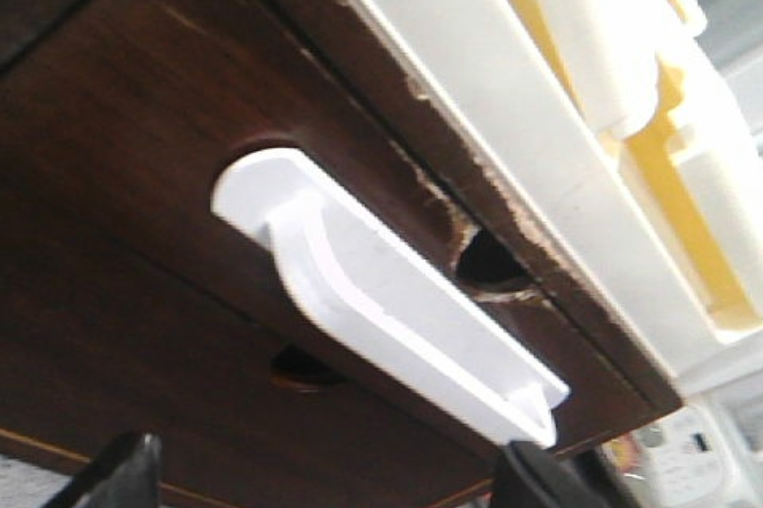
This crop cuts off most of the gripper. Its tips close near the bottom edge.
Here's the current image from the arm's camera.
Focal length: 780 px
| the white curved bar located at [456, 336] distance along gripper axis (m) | 0.156 |
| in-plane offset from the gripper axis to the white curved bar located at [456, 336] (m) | 0.047 to the right and 0.049 down |
